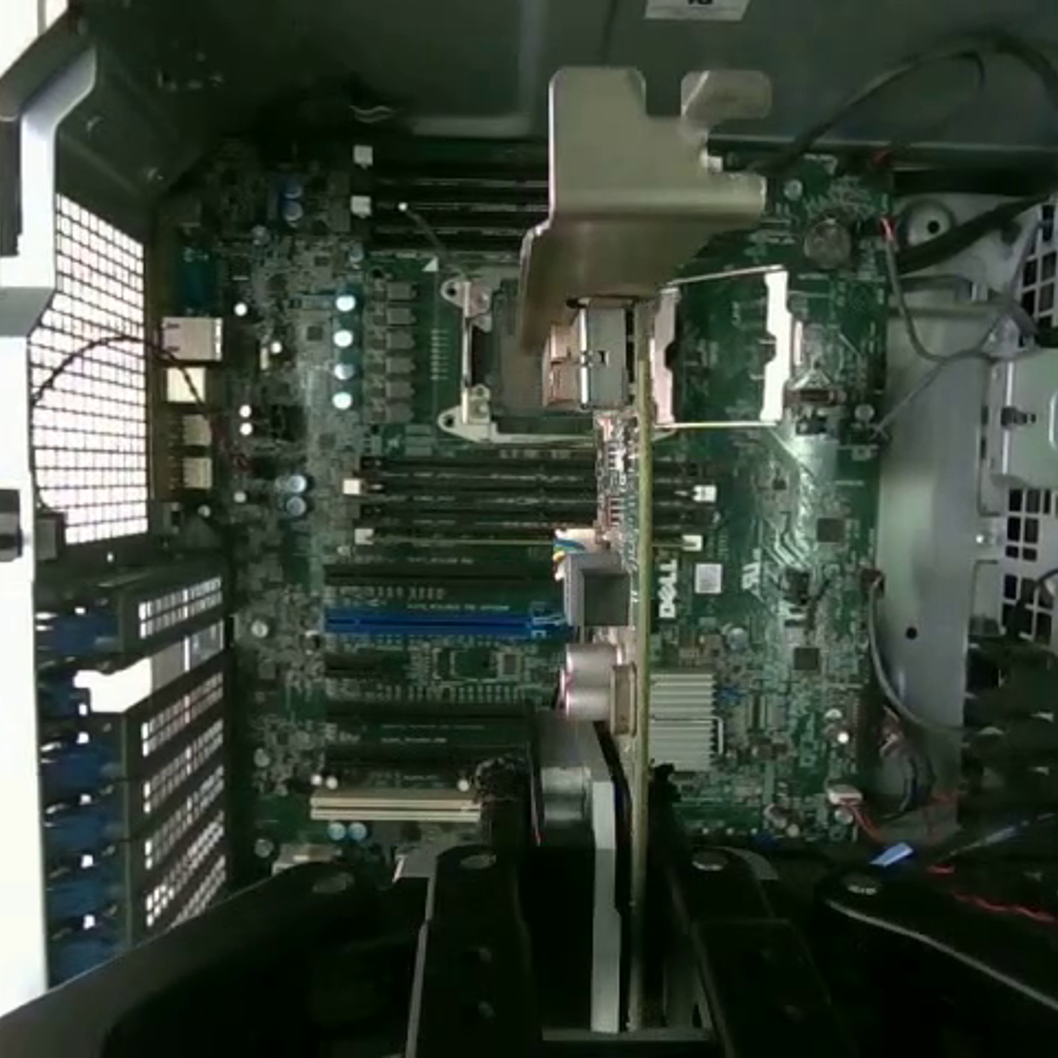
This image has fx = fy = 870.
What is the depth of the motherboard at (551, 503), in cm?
37.8
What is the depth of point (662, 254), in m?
0.110
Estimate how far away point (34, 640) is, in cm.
23.4
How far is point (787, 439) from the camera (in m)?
0.380
